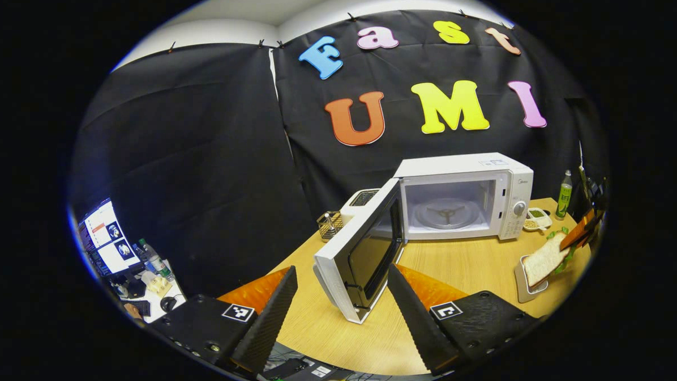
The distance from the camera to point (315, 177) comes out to 93.6 centimetres.
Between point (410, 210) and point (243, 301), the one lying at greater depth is point (410, 210).
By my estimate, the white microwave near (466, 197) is 54.3 centimetres from the camera.
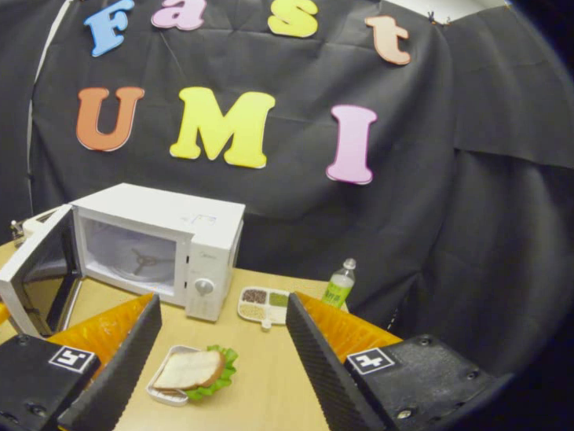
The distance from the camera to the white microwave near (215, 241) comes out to 46.9 centimetres.
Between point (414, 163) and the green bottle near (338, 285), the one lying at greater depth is point (414, 163).
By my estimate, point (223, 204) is 71.3 centimetres from the camera.
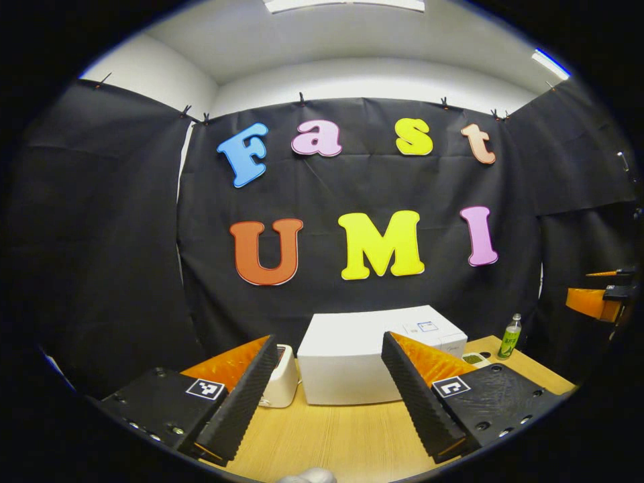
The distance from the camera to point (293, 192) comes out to 81.1 centimetres.
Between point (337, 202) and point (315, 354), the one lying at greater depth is point (337, 202).
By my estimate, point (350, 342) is 40.8 centimetres from the camera.
